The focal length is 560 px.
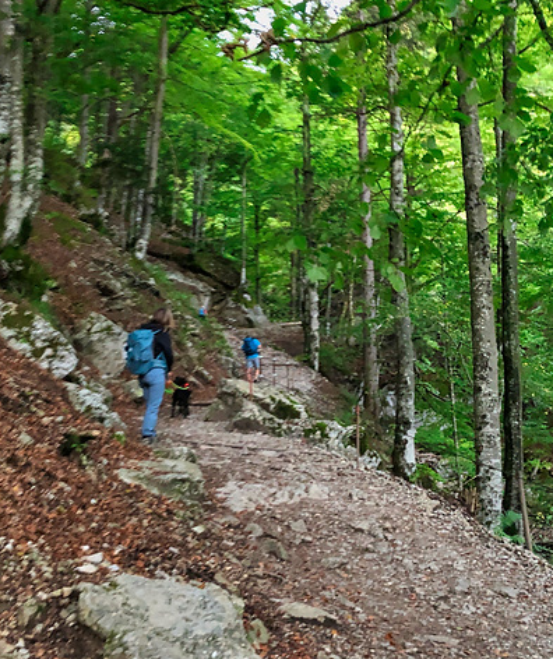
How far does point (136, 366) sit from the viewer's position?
7.83 m

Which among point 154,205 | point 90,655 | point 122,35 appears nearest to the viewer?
point 90,655

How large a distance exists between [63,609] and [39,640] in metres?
0.28

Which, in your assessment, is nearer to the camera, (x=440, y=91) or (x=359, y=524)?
(x=440, y=91)

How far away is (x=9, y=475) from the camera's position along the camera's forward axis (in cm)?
482

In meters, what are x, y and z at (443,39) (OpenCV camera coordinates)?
(0.65, -1.14, 2.18)

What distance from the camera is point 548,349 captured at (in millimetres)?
14254

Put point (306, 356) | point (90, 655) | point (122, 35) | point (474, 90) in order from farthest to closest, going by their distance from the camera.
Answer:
point (306, 356) → point (122, 35) → point (90, 655) → point (474, 90)

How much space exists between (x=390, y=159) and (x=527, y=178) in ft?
3.25

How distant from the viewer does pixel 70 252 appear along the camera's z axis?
14.0 metres

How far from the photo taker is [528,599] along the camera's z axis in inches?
245

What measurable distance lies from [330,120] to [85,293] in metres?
9.56

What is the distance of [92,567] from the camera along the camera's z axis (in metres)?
4.13

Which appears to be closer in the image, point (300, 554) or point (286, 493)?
point (300, 554)

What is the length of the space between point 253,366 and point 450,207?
9.44 metres

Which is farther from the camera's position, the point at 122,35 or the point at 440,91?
the point at 122,35

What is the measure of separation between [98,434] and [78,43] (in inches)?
276

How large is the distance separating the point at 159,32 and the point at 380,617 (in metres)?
15.0

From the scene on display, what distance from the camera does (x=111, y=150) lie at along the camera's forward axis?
672 inches

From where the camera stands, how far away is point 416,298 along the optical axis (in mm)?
13181

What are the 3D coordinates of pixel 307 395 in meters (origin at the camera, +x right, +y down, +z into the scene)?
(0.96, 2.05, 17.67)

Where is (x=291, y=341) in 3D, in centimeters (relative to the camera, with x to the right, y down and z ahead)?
(59, 47, 2349)

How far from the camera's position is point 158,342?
26.0 feet
